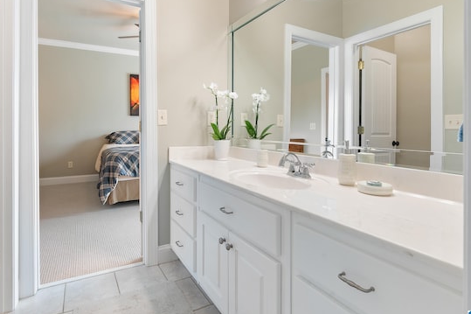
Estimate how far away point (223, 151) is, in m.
2.09
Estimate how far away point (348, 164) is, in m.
1.18
